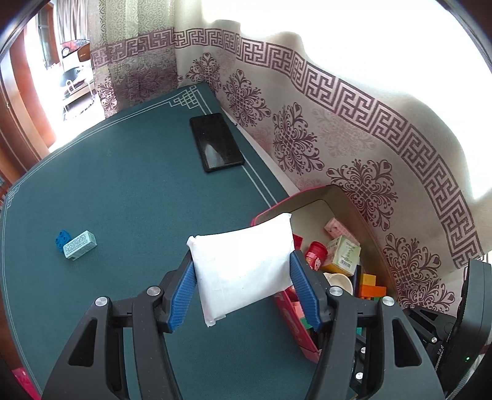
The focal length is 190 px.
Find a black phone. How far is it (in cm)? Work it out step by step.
Pixel: (217, 142)
Endpoints: (196, 147), (233, 136)
Size in pixels = √((233 - 196)² + (147 - 136)²) = 39 px
Real size ≈ 7.8 cm
Distance from the camera = focal length · real size / size in pixels = 190 · 7.8 / 39 = 38.0 cm
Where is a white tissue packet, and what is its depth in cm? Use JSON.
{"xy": [243, 265], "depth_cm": 10.7}
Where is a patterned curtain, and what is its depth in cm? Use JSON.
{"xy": [354, 145], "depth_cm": 21.6}
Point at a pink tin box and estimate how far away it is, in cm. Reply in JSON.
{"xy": [284, 305], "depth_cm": 21.1}
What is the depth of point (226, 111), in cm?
43.3
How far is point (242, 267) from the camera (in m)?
0.11
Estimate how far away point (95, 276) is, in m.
0.22
